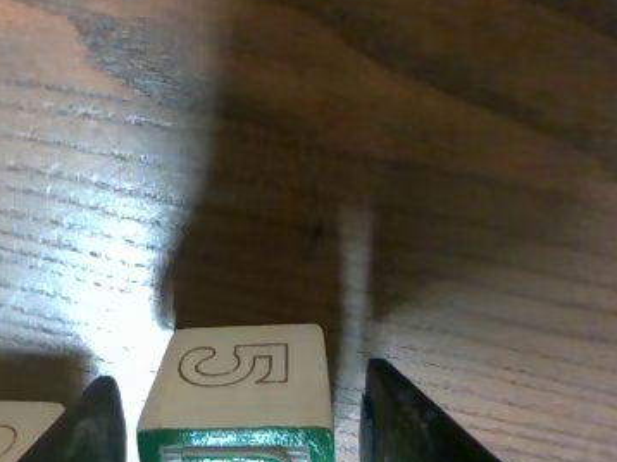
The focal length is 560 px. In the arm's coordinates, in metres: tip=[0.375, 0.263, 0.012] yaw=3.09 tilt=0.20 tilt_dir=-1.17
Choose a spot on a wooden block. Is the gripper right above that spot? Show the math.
Wooden block: at (235, 430)
Where the gripper would land: (226, 418)
Error right in the picture ~ 0.003 m
Error up in the picture ~ 0.005 m, after correcting for the viewing angle (in raw pixels, the point is below the landing spot)
Picture right, in the arm's axes = (cos(yaw), sin(yaw)) = (cos(3.09), sin(3.09)) = (-0.999, 0.052)
Picture up, in the arm's axes = (-sin(yaw), cos(yaw)) = (-0.052, -0.999)
Move = error right * picture right + error up * picture up = 0.003 * (-0.999, 0.052) + 0.005 * (-0.052, -0.999) = (-0.003, -0.005) m
New position = tip + move = (0.375, 0.263) + (-0.003, -0.005) = (0.372, 0.258) m
Length of the move = sqrt((-0.003)**2 + (-0.005)**2) = 0.006 m
Lined up (within 0.02 m)? 0.006 < 0.02, so yes
